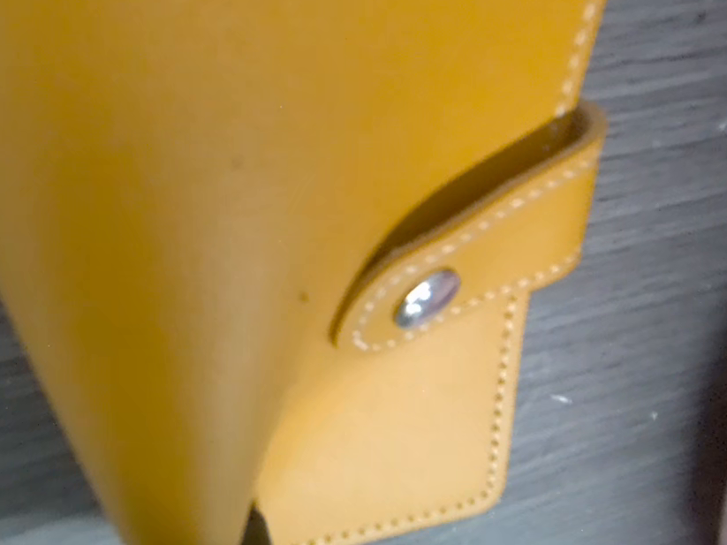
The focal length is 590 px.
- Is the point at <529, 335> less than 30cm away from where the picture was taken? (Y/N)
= Y
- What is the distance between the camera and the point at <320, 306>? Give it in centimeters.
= 8
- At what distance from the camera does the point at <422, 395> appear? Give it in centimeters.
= 10
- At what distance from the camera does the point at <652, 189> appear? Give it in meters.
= 0.12
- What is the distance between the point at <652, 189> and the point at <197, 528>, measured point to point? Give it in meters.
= 0.09
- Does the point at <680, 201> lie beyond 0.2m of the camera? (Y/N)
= N
